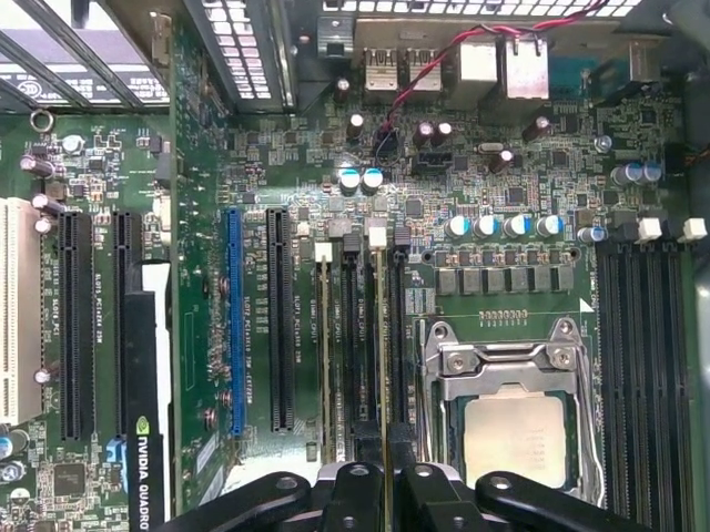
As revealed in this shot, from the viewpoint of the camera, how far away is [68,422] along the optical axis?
6.73 inches

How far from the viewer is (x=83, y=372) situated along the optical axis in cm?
17.5

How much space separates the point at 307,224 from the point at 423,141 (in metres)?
0.06

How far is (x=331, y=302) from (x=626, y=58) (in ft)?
0.51

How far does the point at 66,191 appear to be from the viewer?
7.05 inches

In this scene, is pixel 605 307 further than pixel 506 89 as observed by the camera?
Yes

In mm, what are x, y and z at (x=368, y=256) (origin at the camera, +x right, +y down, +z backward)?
(7, -7, -184)

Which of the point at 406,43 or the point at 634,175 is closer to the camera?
the point at 406,43

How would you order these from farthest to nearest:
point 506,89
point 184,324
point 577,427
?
point 577,427 > point 506,89 > point 184,324

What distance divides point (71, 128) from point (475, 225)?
0.572 ft

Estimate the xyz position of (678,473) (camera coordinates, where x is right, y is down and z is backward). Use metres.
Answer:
(0.143, 0.089, -0.192)

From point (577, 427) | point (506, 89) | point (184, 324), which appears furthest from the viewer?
point (577, 427)

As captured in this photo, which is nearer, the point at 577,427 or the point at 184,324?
the point at 184,324

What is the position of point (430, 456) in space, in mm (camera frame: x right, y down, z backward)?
(33, 77, -184)

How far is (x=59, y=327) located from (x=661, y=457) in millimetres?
262

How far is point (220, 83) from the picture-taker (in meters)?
0.16

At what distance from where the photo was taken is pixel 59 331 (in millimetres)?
175

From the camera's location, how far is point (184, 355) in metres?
0.12

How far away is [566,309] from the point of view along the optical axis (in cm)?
19.3

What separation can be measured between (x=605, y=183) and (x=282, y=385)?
0.17 meters

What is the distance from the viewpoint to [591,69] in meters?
0.19

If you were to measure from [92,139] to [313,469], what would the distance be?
16.6 centimetres

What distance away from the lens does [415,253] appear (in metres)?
0.19
